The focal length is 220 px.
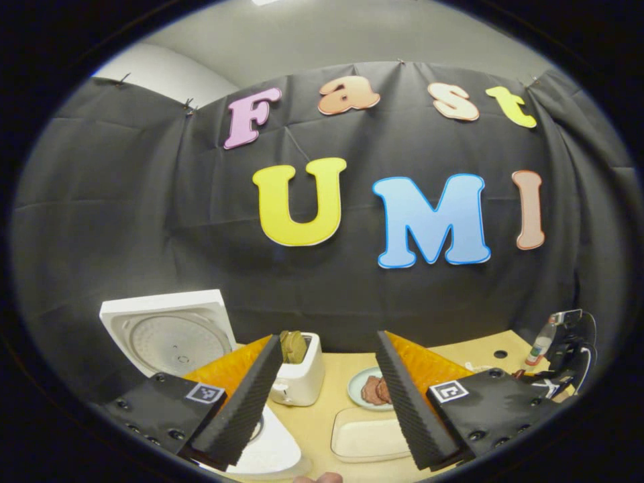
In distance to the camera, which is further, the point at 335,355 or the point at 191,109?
the point at 191,109

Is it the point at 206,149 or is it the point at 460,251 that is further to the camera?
the point at 206,149

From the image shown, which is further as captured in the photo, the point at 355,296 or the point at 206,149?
the point at 206,149

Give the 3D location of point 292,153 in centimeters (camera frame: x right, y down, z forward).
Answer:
(-11.5, -38.1, 75.4)

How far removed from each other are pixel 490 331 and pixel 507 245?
383 millimetres

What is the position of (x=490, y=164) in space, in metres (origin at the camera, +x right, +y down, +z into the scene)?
(0.553, -0.291, 0.500)

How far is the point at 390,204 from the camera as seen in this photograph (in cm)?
64.2

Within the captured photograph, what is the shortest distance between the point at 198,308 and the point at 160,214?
2.642 ft

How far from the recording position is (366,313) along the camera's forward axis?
0.69m

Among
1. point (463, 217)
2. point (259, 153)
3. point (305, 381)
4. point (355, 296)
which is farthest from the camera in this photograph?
point (259, 153)

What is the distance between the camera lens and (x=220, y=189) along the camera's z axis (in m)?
0.83

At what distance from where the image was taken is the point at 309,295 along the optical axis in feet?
2.42

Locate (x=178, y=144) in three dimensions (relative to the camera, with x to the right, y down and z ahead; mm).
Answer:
(-819, -630, 903)

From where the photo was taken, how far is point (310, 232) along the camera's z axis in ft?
2.42

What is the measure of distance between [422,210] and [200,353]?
0.73 metres

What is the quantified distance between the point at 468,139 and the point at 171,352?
1.05 metres

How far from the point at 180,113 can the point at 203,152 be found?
0.48 metres

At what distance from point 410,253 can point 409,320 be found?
26.8 centimetres

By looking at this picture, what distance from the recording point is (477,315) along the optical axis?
563mm

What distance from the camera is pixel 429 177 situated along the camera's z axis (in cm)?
58.8

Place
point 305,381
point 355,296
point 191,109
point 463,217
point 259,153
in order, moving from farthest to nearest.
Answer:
1. point 191,109
2. point 259,153
3. point 355,296
4. point 463,217
5. point 305,381

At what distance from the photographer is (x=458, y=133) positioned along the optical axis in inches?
20.86

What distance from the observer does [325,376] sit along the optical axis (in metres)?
0.59
